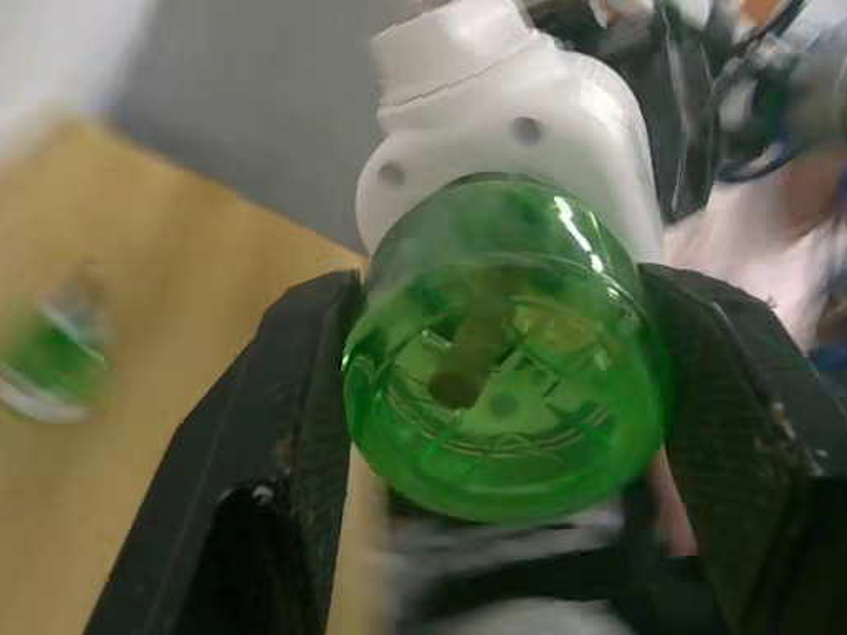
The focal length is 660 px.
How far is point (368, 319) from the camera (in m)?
0.08
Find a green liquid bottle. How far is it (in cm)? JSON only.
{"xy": [508, 386], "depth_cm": 8.4}
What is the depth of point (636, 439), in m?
0.08
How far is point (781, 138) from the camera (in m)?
0.29
